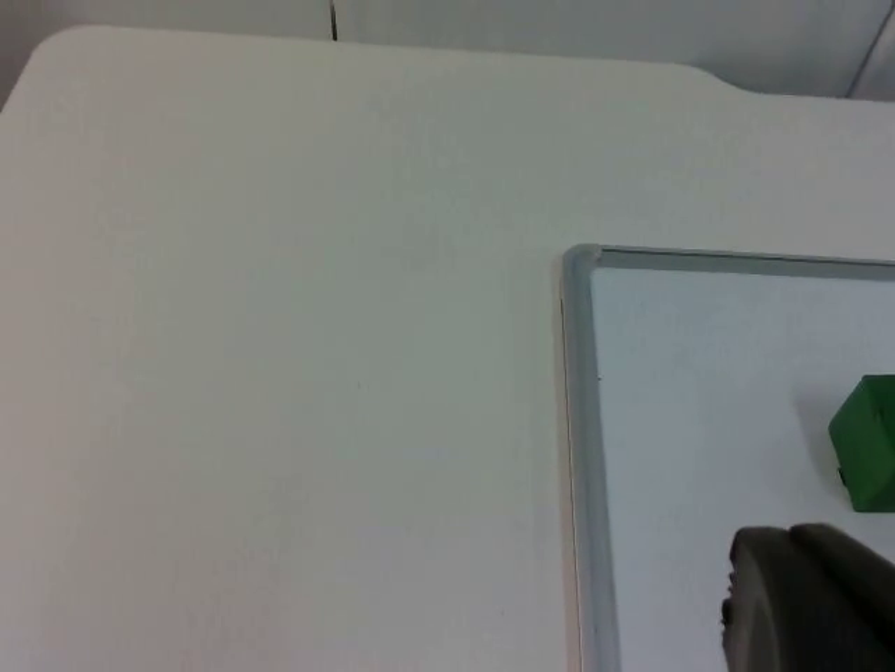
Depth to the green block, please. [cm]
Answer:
around 41.1 cm
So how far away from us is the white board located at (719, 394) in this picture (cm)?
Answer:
around 46.2 cm
